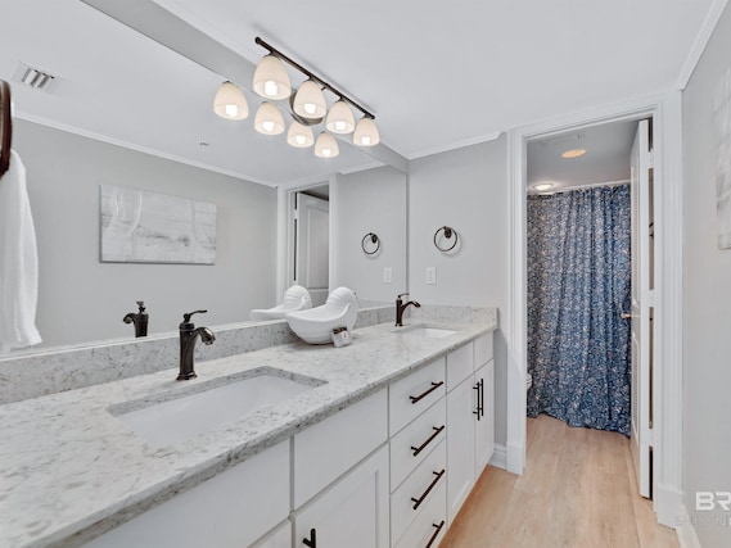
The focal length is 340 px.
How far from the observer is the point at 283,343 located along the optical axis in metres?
1.50

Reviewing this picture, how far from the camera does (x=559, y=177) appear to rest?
2853mm

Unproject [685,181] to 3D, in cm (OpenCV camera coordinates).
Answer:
(148, -43, 155)

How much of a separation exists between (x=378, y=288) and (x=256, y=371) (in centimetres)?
123

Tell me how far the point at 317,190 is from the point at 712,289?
1.69 m

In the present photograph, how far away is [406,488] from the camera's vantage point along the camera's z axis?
1.18 meters

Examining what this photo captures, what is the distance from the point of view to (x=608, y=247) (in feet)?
9.28

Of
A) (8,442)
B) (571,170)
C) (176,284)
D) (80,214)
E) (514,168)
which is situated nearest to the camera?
(8,442)

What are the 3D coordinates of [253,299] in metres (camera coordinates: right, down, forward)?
(-0.46, 0.11, 1.42)

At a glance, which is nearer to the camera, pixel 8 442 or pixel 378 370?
pixel 8 442

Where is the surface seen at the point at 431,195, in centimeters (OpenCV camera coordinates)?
(47, -57, 244)

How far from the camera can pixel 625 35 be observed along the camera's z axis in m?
1.28

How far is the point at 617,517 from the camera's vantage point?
5.59ft

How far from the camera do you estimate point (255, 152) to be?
144 centimetres

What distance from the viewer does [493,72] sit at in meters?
1.53

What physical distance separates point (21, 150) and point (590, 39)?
1895 mm

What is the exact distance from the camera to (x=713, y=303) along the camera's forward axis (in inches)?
48.1

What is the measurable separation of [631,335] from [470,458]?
1632 mm

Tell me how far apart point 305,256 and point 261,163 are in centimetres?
47

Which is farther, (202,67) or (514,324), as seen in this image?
(514,324)

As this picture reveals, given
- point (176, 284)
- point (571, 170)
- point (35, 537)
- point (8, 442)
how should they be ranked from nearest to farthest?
1. point (35, 537)
2. point (8, 442)
3. point (176, 284)
4. point (571, 170)

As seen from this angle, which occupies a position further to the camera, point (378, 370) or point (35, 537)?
point (378, 370)

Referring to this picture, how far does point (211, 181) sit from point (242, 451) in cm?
99
